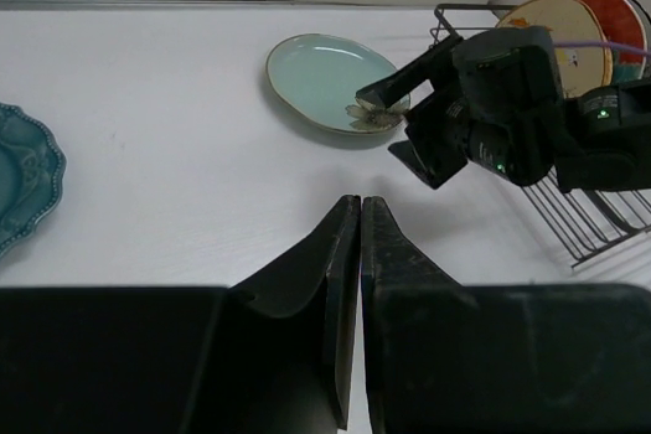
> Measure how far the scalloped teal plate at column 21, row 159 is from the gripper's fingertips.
16.5 inches, roughly.
